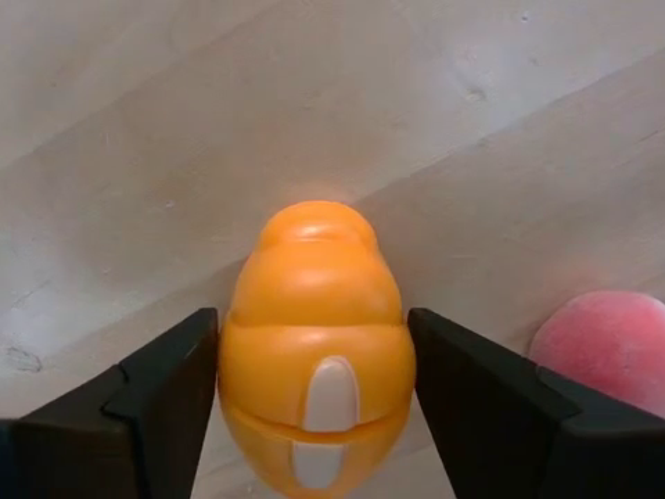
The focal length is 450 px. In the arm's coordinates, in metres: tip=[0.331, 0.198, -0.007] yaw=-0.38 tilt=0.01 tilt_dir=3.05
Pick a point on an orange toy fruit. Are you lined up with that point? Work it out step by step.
Orange toy fruit: pixel (315, 347)
Going straight down, the gripper lands at: (321, 331)
Gap right in the picture ≈ -0.003 m
Gap up in the picture ≈ 0.010 m (measured in the arm's xy plane; from this camera angle, the point appears below the landing spot)
Picture right, in the arm's axes = (cos(yaw), sin(yaw)) = (cos(-0.38), sin(-0.38)) = (0.929, -0.371)
Picture up, in the arm's axes = (-sin(yaw), cos(yaw)) = (0.371, 0.929)
Move = gap right × picture right + gap up × picture up = -0.003 × (0.929, -0.371) + 0.010 × (0.371, 0.929) = (0.001, 0.010) m
New position = tip + move = (0.331, 0.198) + (0.001, 0.010) = (0.332, 0.208) m
Length of the move = √(0.001² + 0.010²) = 0.010 m
Lined up (within 0.02 m)? 0.010 < 0.02, so yes
